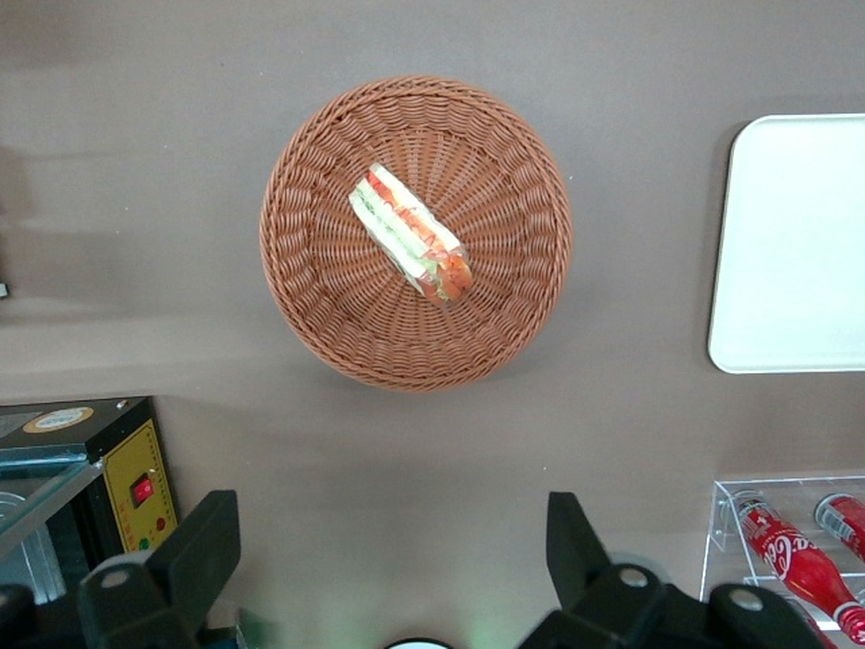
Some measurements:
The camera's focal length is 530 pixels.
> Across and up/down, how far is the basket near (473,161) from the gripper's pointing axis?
0.051 metres right / 0.158 metres up
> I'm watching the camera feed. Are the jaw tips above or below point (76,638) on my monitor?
above
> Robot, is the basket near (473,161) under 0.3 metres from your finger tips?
no
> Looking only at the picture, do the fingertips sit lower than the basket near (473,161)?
yes
